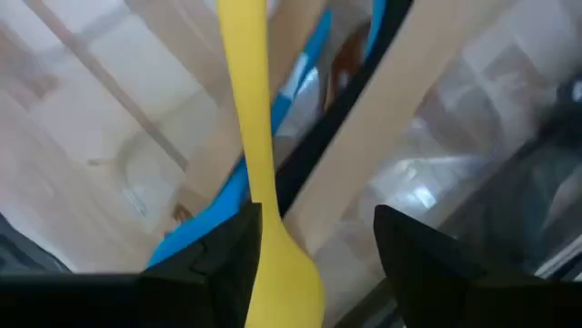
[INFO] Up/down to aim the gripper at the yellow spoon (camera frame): Down.
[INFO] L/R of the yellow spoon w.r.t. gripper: Left.
